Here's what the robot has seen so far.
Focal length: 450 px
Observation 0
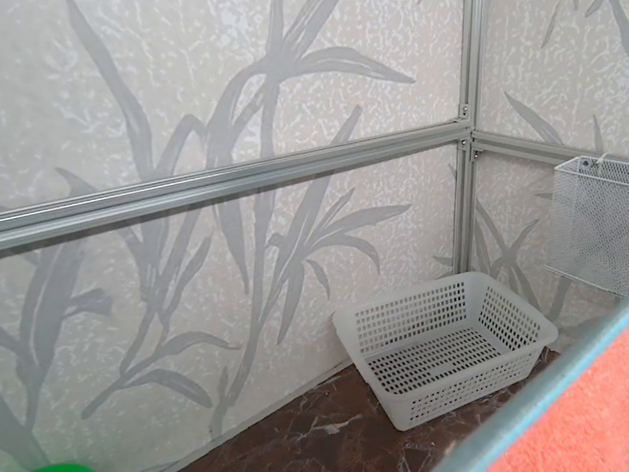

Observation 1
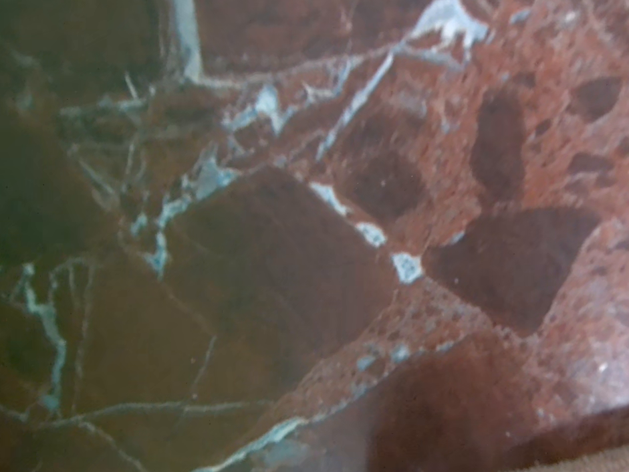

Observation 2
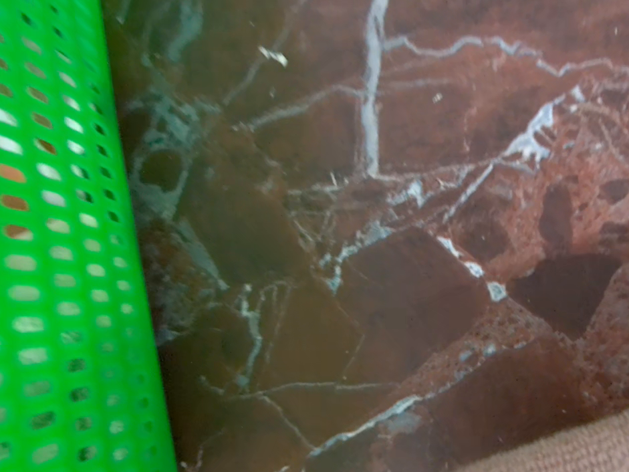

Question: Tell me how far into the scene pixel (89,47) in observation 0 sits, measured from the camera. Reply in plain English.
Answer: Close to 57.4 centimeters.

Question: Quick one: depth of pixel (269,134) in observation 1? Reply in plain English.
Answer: Pixel (269,134) in observation 1 sits about 9.6 centimeters away.

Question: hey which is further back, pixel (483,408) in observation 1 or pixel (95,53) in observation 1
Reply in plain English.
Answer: Probably pixel (95,53) in observation 1.

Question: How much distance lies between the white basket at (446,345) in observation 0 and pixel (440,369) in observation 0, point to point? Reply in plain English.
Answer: My estimate is 7.4 centimeters.

